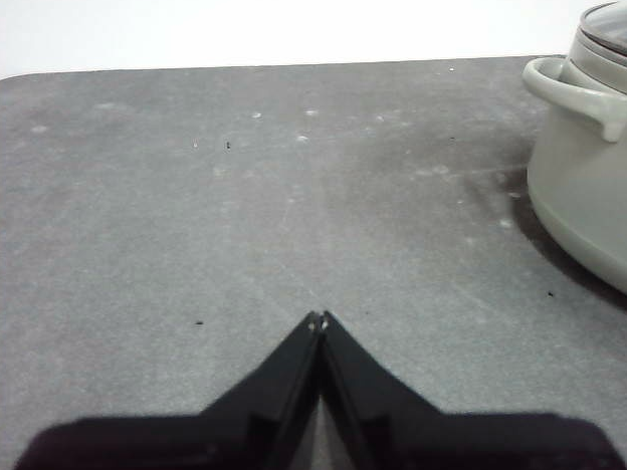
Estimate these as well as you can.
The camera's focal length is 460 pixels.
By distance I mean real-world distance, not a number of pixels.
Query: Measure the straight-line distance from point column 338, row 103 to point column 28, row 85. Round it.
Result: 43 centimeters.
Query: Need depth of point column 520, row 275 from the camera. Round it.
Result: 30 centimeters.
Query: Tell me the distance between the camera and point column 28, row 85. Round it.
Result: 63 centimeters.
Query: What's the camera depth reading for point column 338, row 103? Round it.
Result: 56 centimeters.
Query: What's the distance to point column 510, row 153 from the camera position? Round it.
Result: 45 centimeters.
